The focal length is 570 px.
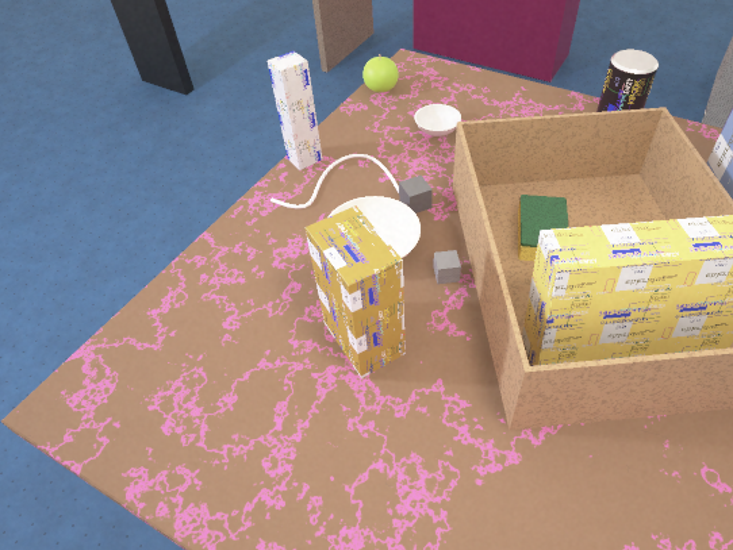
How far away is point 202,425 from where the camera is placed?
64.2 centimetres

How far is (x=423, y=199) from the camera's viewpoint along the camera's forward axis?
0.822m

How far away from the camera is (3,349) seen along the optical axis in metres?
1.643

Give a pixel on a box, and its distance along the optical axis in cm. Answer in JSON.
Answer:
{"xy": [295, 108], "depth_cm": 83.7}

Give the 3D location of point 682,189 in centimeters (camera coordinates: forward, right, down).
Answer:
(74.1, 43.0, -11.6)

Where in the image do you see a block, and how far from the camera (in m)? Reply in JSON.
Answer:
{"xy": [415, 193], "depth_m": 0.810}

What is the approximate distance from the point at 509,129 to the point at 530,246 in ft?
0.581

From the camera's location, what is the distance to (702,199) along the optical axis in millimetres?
697

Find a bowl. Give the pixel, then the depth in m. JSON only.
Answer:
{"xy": [437, 119], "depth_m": 0.979}

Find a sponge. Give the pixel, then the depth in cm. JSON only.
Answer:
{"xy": [537, 219], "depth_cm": 76.0}

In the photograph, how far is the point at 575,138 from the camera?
80.1 centimetres

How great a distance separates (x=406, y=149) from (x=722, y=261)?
535 mm

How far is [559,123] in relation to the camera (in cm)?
78.0

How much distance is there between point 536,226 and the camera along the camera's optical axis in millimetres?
752

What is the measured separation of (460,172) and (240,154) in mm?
1530

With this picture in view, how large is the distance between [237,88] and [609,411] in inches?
88.64

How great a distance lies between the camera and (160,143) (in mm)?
2228

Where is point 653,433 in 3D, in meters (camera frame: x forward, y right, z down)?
(0.596, 0.308, 0.169)
